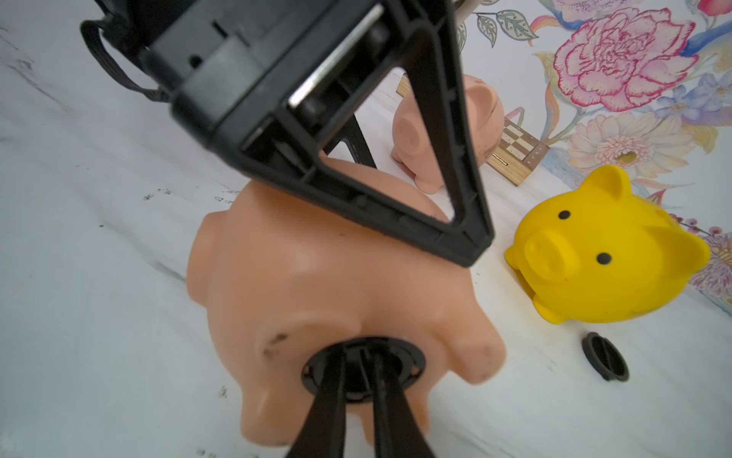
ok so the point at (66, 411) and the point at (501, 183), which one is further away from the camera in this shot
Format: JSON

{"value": "point at (501, 183)"}

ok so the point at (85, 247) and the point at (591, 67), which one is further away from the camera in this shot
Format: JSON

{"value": "point at (591, 67)"}

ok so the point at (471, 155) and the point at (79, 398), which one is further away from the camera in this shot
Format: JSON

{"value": "point at (79, 398)"}

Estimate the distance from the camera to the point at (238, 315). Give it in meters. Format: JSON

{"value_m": 0.079}

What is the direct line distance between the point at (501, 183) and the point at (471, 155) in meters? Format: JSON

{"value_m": 0.335}

